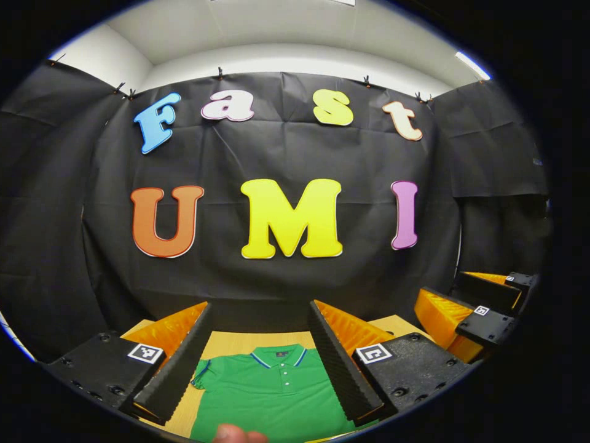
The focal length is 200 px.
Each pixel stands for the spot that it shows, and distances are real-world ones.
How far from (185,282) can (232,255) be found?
0.13m

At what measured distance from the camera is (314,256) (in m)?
0.39

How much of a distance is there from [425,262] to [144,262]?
0.72m

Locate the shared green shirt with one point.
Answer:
[270, 394]

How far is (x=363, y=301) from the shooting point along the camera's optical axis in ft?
1.37

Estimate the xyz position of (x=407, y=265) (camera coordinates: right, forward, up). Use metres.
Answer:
(0.298, 0.444, -0.126)

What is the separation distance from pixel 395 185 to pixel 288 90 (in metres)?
0.39

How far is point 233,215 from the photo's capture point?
0.37 m

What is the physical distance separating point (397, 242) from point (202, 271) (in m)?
0.45

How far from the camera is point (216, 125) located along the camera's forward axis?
37.3 centimetres

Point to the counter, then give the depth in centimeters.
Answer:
[237, 340], 32.2 centimeters

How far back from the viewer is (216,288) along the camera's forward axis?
1.179 feet

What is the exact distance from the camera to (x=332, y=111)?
416 millimetres

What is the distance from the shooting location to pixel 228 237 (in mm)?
369

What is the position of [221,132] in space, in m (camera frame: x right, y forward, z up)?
(-0.156, 0.375, 0.228)

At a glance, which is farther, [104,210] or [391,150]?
[391,150]

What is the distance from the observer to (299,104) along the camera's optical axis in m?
0.41
